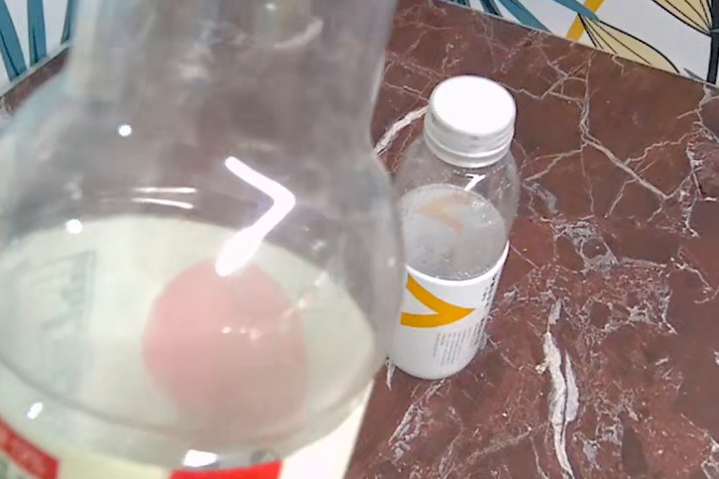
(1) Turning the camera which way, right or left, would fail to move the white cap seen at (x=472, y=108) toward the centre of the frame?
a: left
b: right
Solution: a
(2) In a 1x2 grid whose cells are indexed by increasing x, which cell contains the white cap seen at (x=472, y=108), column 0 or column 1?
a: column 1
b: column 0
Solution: a
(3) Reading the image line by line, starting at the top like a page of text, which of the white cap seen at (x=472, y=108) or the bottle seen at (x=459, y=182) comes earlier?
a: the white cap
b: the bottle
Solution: a
